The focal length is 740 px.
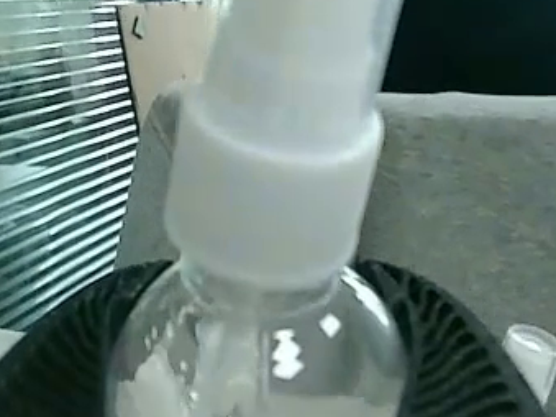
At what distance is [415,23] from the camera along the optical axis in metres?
0.809

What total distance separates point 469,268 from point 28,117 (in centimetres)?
115.7

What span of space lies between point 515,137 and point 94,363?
12.55 inches

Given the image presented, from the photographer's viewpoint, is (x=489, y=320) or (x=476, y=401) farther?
(x=489, y=320)

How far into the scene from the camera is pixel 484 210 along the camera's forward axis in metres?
0.400

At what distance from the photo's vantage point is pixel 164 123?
49.2 centimetres

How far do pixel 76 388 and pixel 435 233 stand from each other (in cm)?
34.0

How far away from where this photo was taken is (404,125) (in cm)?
39.7

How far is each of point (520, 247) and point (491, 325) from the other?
5.6cm

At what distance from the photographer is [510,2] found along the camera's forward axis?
0.767m

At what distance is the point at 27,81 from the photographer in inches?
54.86

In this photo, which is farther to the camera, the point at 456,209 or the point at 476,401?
the point at 456,209

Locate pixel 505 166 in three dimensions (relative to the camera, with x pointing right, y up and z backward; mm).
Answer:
(119, 22, -385)

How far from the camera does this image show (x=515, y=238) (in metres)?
0.401

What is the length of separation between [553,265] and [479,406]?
0.332 meters

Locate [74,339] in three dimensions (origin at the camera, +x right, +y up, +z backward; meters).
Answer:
(-0.028, -0.018, -0.103)

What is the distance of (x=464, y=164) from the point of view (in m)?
0.392

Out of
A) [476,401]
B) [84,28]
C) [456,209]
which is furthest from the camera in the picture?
[84,28]

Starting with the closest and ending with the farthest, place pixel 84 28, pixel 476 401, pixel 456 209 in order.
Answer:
pixel 476 401 < pixel 456 209 < pixel 84 28

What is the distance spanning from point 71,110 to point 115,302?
1.439 m

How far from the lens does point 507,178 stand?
15.24 inches

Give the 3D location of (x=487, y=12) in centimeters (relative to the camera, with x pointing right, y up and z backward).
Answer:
(22.3, 20.8, -77.6)
